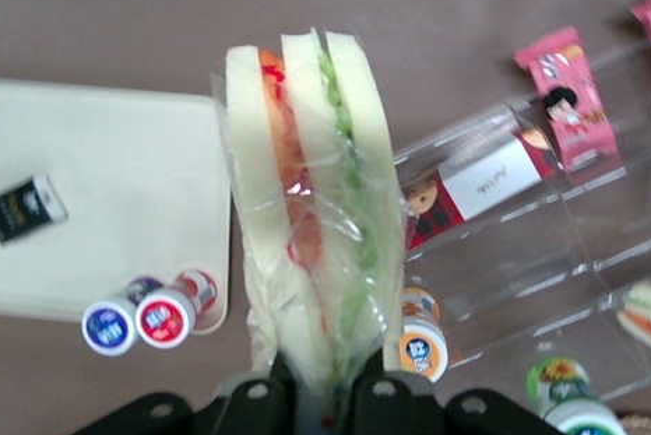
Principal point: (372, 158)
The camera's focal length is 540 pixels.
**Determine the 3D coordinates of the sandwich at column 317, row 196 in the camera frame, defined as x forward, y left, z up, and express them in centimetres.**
(14.7, 1.5, -1.0)

